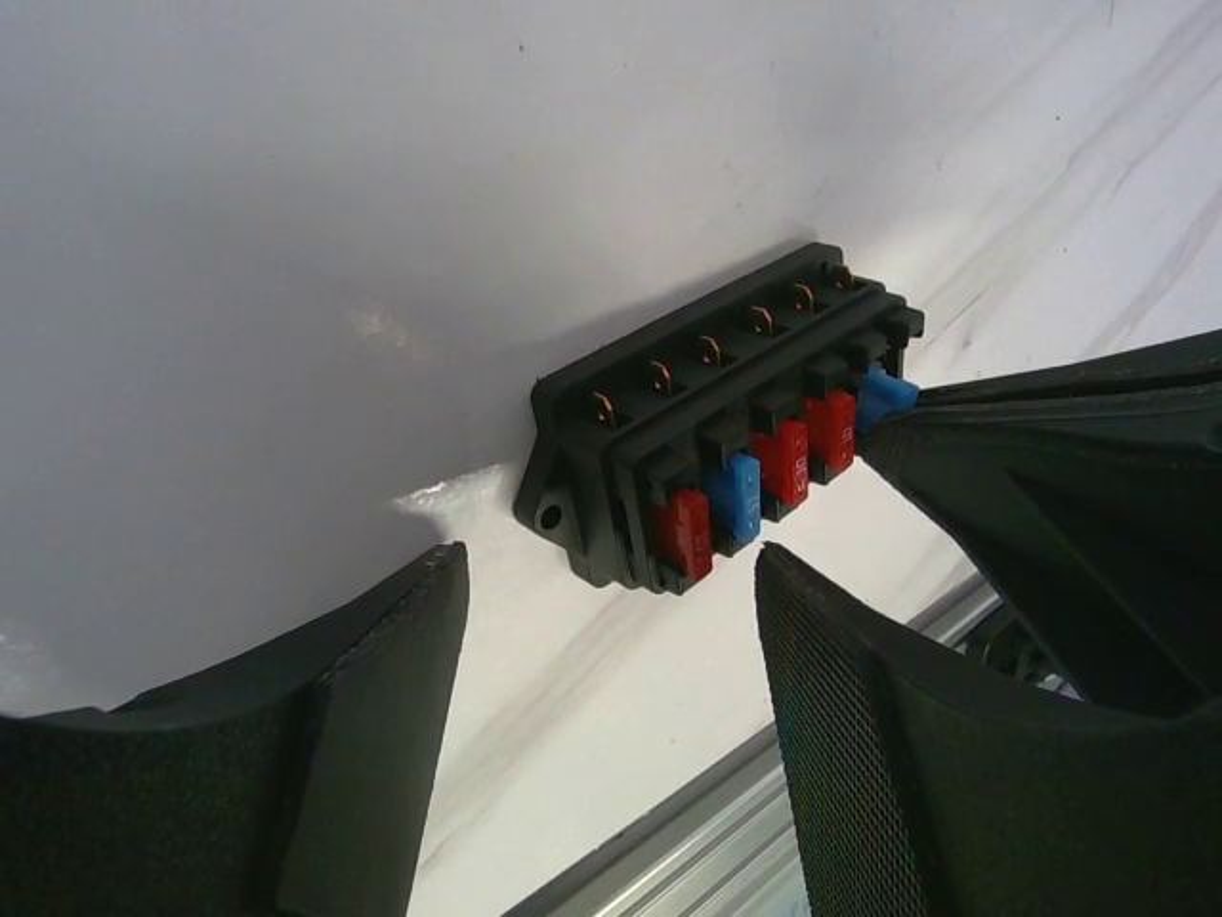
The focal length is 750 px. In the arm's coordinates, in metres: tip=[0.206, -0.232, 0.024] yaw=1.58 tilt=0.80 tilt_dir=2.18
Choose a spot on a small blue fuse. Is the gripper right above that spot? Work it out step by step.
Small blue fuse: pixel (732, 488)
Going straight down, the gripper lands at: (541, 525)
Gap right in the picture ≈ 0.026 m
Gap up in the picture ≈ 0.012 m
Picture right, in the arm's axes = (cos(yaw), sin(yaw)) = (cos(1.58), sin(1.58)) = (-0.009, 1.000)
Picture up, in the arm's axes = (-sin(yaw), cos(yaw)) = (-1.000, -0.009)
Move = gap right × picture right + gap up × picture up = 0.026 × (-0.009, 1.000) + 0.012 × (-1.000, -0.009) = (-0.012, 0.026) m
Target = tip + move = (0.206, -0.232) + (-0.012, 0.026) = (0.194, -0.206) m
Length of the move = √((-0.012)² + 0.026²) = 0.029 m
Lined up (within 0.02 m)? 0.029 ≥ 0.02, so no
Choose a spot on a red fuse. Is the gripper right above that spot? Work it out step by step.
Red fuse: pixel (783, 453)
Going straight down, the gripper lands at: (541, 525)
Gap right in the picture ≈ 0.041 m
Gap up in the picture ≈ 0.015 m
Picture right, in the arm's axes = (cos(yaw), sin(yaw)) = (cos(1.58), sin(1.58)) = (-0.009, 1.000)
Picture up, in the arm's axes = (-sin(yaw), cos(yaw)) = (-1.000, -0.009)
Move = gap right × picture right + gap up × picture up = 0.041 × (-0.009, 1.000) + 0.015 × (-1.000, -0.009) = (-0.015, 0.041) m
Target = tip + move = (0.206, -0.232) + (-0.015, 0.041) = (0.191, -0.191) m
Length of the move = √((-0.015)² + 0.041²) = 0.044 m
Lined up (within 0.02 m)? 0.044 ≥ 0.02, so no
